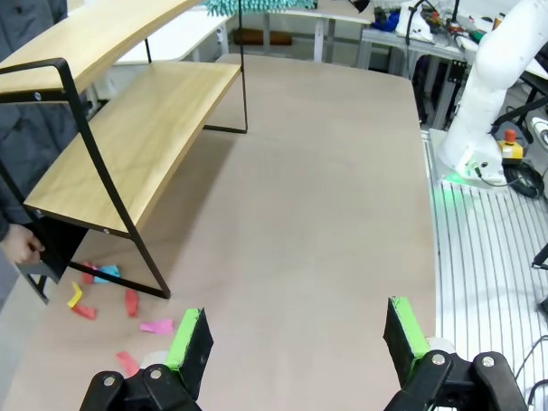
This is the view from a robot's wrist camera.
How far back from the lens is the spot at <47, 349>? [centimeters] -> ~38.0 cm
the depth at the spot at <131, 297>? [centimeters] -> ~44.7 cm
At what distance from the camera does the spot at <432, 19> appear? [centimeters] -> ~175.0 cm
